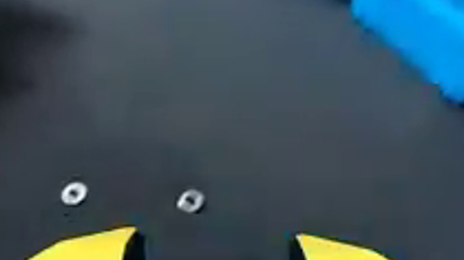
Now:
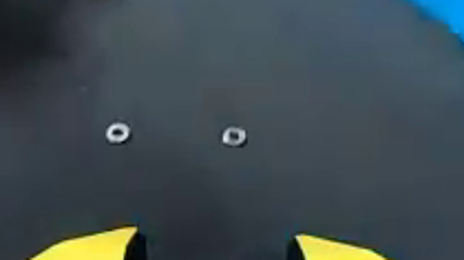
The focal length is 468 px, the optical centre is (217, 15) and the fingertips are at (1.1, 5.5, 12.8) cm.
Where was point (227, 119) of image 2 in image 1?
[191, 171]
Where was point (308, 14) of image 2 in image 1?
[280, 61]
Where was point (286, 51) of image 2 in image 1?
[254, 103]
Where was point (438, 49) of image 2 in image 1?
[416, 100]
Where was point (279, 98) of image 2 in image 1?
[248, 143]
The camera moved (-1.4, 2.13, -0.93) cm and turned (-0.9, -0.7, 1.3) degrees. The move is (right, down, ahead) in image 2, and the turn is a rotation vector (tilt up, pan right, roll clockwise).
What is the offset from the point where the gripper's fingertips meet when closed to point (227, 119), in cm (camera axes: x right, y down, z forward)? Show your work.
In image 1: (191, 171)
Lens distortion: too large to triangulate
Depth by eye ~ 20.5 cm
Right of the camera = (x - centre x) * depth / focal length = (227 - 217) * 20.5 / 468 = 0.4 cm
Down from the camera = (y - centre y) * depth / focal length = (119 - 15) * 20.5 / 468 = 4.6 cm
From the fingertips = (right, down, depth) - fingertips = (0.4, 4.6, 20.5) - (1.1, 5.5, 12.8) = (-0.7, -0.9, 7.7) cm
Between the fingers? no
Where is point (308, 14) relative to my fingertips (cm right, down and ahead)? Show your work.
In image 1: (280, 61)
Lens distortion: small
With the camera's turn undone = (280, 61) rotated by (0.9, 0.7, -1.3) degrees = (287, 52)
Disparity in y = 52 - 14 = 38 px
Pixels from centre = 52 - 15 = 37 px
Depth = (focal length * move down - pixels from centre * move ahead) / disparity = (468 * 2.13 - 37 * (-0.93)) / 38 = (996.84 - (-34.41)) / 38 = 1031.25 / 38 = 27.1 cm
Right of the camera = (x - centre x) * depth / focal length = (308 - 217) * 27.1 / 468 = 5.3 cm
Down from the camera = (y - centre y) * depth / focal length = (14 - 15) * 27.1 / 468 = -0.1 cm
From the fingertips = (right, down, depth) - fingertips = (5.3, -0.1, 27.1) - (1.1, 5.5, 12.8) = (4.2, -5.6, 14.3) cm
Between the fingers? no
